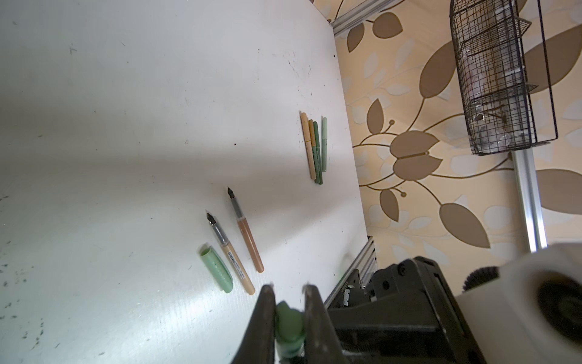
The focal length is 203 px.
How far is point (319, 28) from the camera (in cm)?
60.4
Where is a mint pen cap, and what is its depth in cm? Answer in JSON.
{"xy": [217, 267], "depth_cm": 23.5}
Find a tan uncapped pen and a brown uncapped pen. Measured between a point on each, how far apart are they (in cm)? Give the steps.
Tan uncapped pen: at (231, 252), depth: about 26.0 cm
Brown uncapped pen: at (247, 232), depth: about 28.2 cm
Gap in the image plane: about 2.5 cm
Depth gap = 28.2 - 26.0 = 2.2 cm
Total distance = sqrt(gap in the image plane^2 + depth gap^2) = sqrt(2.5^2 + 2.2^2) = 3.3 cm
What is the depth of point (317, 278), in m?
0.424
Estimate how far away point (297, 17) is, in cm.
50.0
